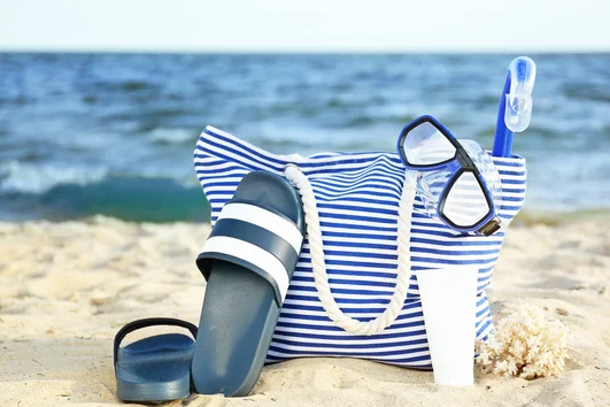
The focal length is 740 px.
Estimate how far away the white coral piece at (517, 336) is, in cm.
241.8
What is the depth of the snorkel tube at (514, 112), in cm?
236.9
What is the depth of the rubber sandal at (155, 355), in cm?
240.8
